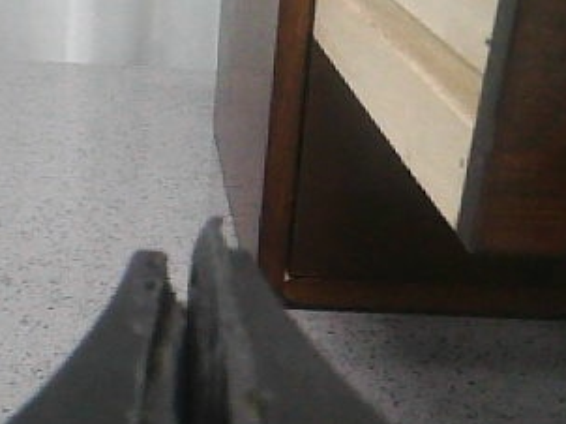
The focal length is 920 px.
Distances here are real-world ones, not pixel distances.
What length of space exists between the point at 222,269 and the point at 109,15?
68.7 centimetres

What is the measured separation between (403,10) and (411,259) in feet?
0.52

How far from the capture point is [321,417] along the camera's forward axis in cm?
7.8

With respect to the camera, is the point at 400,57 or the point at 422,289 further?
the point at 422,289

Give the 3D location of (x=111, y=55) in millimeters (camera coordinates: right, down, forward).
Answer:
(-147, -134, 773)

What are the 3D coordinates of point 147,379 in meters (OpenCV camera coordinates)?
(-0.012, 0.015, 0.084)

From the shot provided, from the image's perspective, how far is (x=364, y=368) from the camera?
1.151 ft

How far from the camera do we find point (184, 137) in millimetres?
599

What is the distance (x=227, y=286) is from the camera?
0.10 meters

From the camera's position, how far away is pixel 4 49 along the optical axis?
0.76m

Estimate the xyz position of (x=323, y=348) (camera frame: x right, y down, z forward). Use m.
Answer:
(0.015, 0.051, 0.360)

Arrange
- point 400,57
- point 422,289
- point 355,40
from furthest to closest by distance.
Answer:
point 422,289 > point 355,40 > point 400,57

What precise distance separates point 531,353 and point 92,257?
18.7cm

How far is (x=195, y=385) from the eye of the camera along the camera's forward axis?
105 millimetres

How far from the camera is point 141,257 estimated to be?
11.7 centimetres

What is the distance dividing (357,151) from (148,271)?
257 millimetres

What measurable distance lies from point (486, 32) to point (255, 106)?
0.712 feet

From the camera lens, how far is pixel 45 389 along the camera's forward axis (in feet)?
0.27

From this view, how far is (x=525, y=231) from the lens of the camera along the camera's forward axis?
194 mm

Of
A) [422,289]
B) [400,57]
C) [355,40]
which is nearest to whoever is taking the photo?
[400,57]
